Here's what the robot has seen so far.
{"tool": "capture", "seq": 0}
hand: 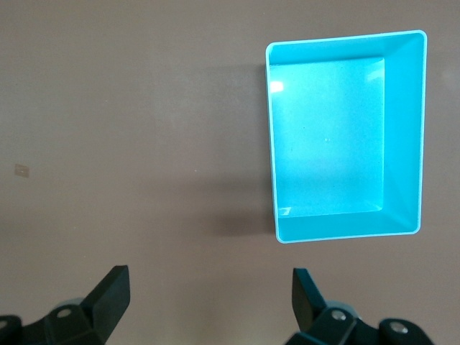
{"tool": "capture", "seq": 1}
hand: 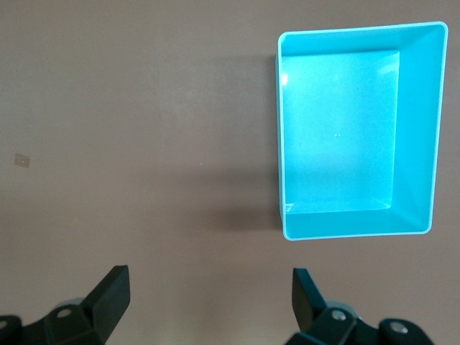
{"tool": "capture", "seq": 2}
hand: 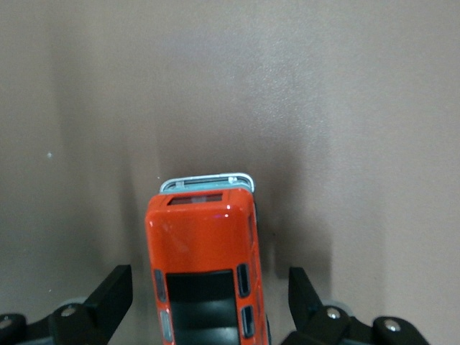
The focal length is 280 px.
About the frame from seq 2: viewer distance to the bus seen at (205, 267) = 10.6 cm
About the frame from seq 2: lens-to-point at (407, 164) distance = 15.2 cm
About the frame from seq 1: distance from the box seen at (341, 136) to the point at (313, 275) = 28.8 cm
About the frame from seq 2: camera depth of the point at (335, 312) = 10.5 cm
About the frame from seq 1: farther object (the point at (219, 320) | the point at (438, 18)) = the point at (219, 320)
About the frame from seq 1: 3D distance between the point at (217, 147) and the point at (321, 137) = 19.8 cm
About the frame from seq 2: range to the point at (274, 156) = 15.5 cm
